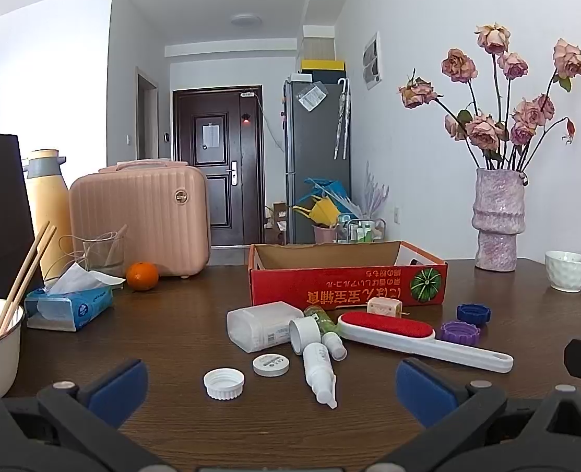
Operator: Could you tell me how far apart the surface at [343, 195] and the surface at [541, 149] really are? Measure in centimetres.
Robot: 208.7 centimetres
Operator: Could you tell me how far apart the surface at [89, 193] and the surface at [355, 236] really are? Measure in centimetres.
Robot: 180.8 centimetres
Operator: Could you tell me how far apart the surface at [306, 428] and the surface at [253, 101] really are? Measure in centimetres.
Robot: 508.4 centimetres
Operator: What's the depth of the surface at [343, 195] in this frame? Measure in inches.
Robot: 117.3 inches
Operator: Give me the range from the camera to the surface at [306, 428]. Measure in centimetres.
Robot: 31.6 centimetres
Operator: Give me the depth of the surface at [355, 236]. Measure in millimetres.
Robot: 2358 millimetres
